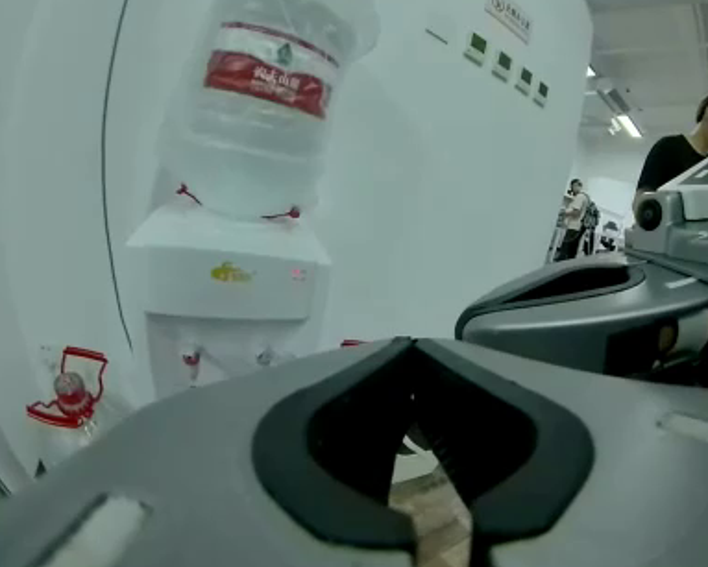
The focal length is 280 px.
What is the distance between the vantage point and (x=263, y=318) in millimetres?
446

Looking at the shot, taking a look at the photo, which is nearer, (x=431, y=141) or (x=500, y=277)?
(x=431, y=141)

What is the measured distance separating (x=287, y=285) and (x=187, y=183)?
22.6 cm

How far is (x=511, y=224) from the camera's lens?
0.990 m

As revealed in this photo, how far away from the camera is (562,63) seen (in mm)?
727

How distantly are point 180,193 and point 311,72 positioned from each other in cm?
29.6

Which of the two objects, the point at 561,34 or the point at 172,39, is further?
the point at 561,34

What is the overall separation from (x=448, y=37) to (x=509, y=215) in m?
0.700

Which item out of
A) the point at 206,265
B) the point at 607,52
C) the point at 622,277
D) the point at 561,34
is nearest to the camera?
the point at 622,277

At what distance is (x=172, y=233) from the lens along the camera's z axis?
0.378 meters

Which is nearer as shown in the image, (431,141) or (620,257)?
(620,257)

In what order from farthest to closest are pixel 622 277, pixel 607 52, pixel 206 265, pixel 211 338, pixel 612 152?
pixel 612 152
pixel 607 52
pixel 211 338
pixel 206 265
pixel 622 277

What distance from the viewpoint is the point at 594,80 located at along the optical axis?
223.4 centimetres

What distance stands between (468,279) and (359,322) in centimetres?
45.6

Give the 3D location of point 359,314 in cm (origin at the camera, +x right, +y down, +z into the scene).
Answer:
(1.6, 9.6, 87.5)

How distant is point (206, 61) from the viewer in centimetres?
30.2

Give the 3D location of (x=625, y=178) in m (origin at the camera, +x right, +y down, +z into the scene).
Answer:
(5.021, -1.661, 3.417)

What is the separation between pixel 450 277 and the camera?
3.197 feet

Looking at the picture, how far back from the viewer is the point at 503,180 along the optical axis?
0.873 metres

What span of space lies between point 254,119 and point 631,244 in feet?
1.400

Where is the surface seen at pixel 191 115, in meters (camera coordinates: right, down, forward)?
(-0.245, -0.221, 0.334)

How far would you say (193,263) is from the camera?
0.371 m

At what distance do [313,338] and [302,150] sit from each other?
0.318 m
